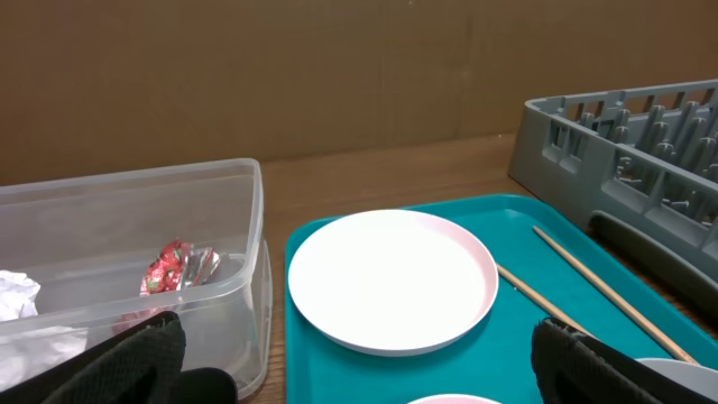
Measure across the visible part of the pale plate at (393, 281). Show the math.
Real span: about 17.9 cm
Edge pixels: (288, 282), (497, 282)
Apparent span = 497 - 288 = 209 px
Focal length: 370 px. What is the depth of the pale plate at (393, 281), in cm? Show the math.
Depth = focal length * real span / apparent span = 370 * 17.9 / 209 = 31.7 cm
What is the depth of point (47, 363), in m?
0.209
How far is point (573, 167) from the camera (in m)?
0.409
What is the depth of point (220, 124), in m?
0.565
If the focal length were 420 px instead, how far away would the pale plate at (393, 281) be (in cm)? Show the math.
Depth = focal length * real span / apparent span = 420 * 17.9 / 209 = 36.0 cm
